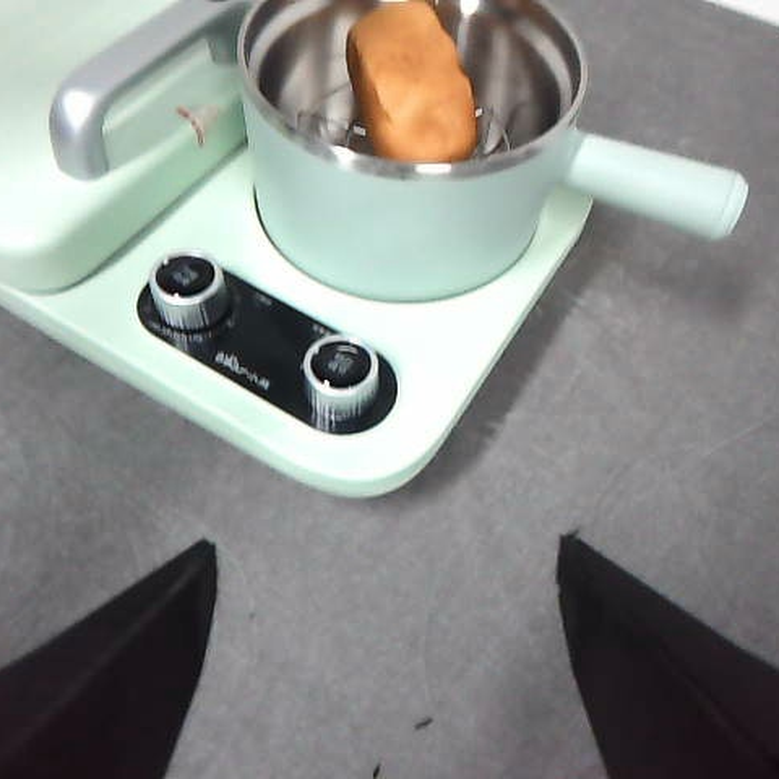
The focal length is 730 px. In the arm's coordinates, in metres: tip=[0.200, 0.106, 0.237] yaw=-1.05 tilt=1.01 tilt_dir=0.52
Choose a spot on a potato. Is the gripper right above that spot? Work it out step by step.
Potato: pixel (411, 80)
Going straight down, the gripper lands: below the image
Gap right in the image ≈ 0.009 m
Gap up in the image ≈ 0.255 m
Image right, in the arm's axes = (cos(yaw), sin(yaw)) = (cos(-1.05), sin(-1.05)) = (0.498, -0.867)
Image up, in the arm's axes = (-sin(yaw), cos(yaw)) = (0.867, 0.498)
Move = gap right × image right + gap up × image up = 0.009 × (0.498, -0.867) + 0.255 × (0.867, 0.498) = (0.226, 0.119) m
New position = tip + move = (0.200, 0.106) + (0.226, 0.119) = (0.426, 0.225) m
Length of the move = √(0.226² + 0.119²) = 0.255 m
Lined up (within 0.02 m)? 0.255 ≥ 0.02, so no
